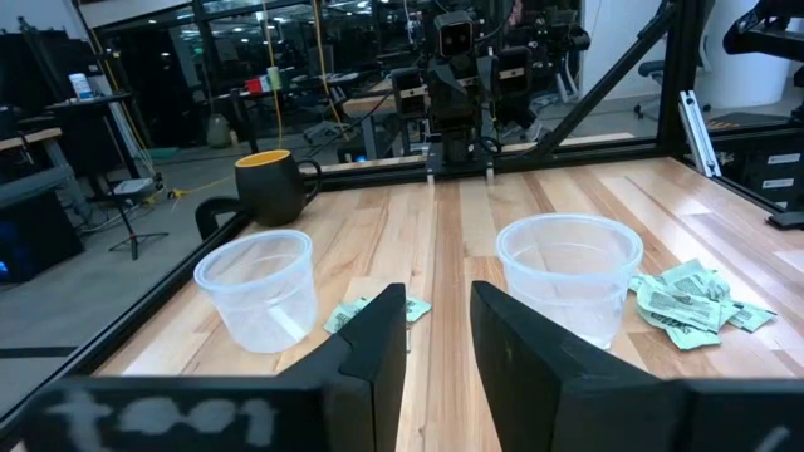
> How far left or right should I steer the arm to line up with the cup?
97mm right
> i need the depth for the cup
268mm
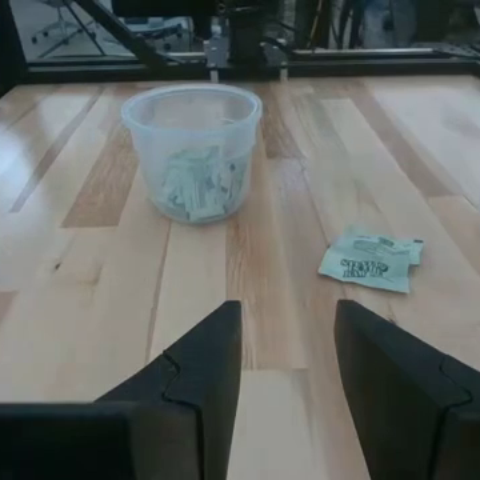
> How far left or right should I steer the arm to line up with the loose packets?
76mm right
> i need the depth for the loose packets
312mm
